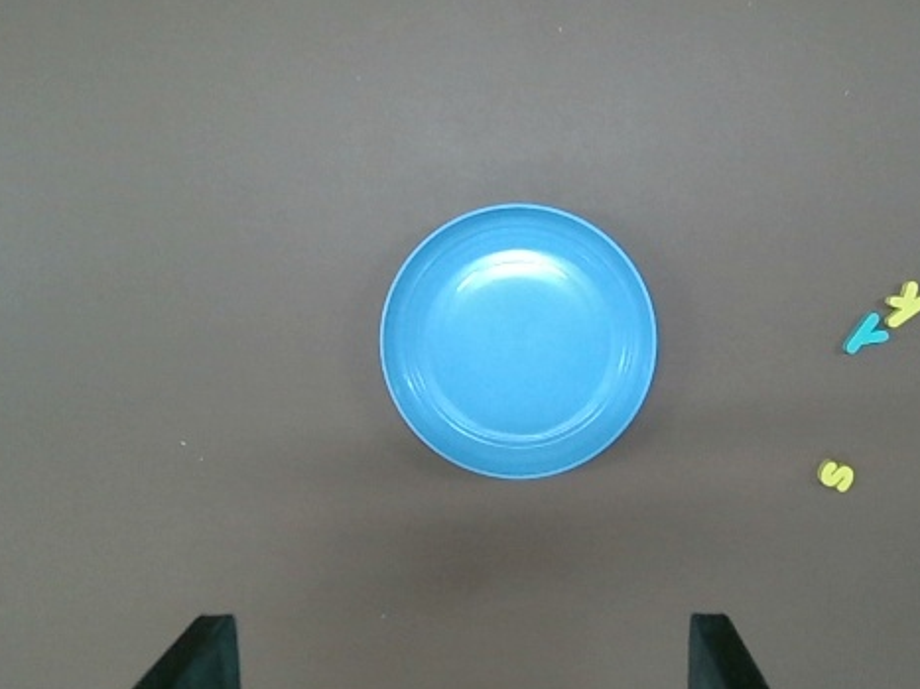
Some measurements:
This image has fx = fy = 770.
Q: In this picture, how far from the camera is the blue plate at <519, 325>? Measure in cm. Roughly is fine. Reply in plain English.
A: In camera coordinates, the blue plate at <519, 325> has a depth of 56 centimeters.
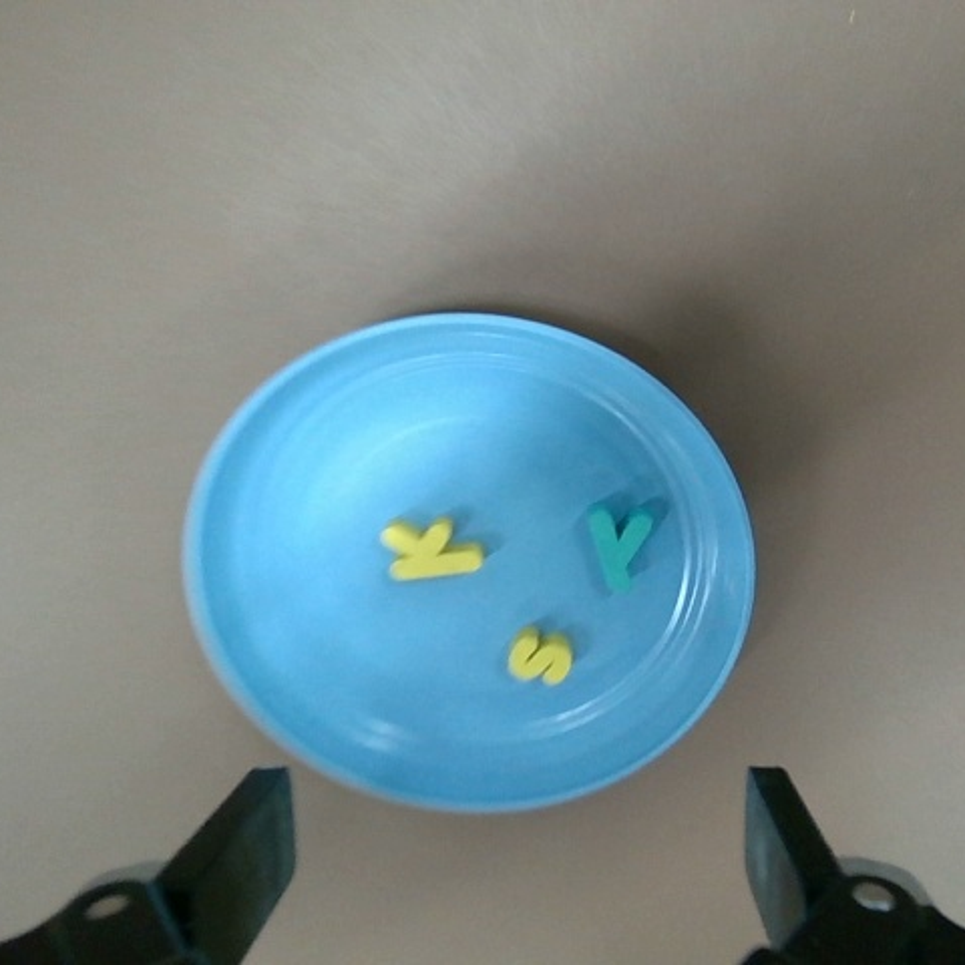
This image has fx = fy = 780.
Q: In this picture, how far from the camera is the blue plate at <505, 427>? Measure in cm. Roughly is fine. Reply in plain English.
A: In camera coordinates, the blue plate at <505, 427> has a depth of 27 centimeters.
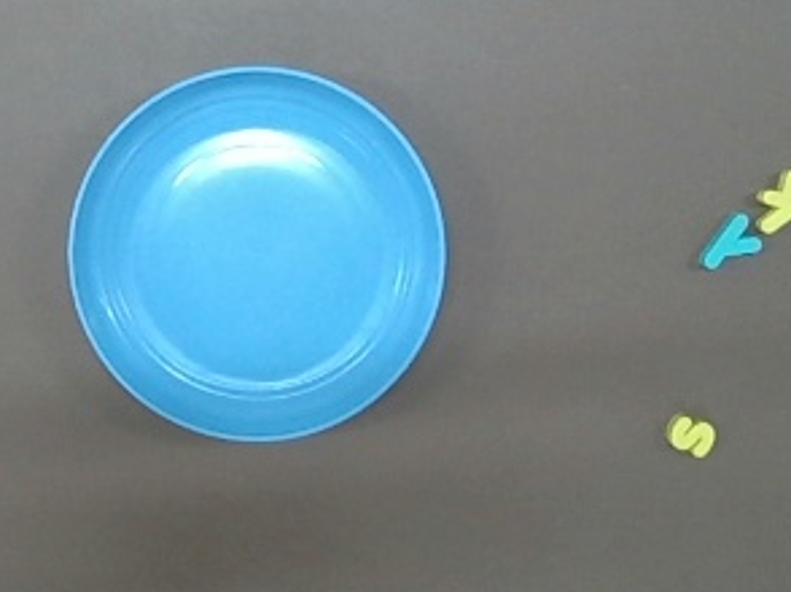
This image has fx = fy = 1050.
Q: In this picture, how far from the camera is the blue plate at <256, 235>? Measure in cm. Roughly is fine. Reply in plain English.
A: In camera coordinates, the blue plate at <256, 235> has a depth of 57 centimeters.
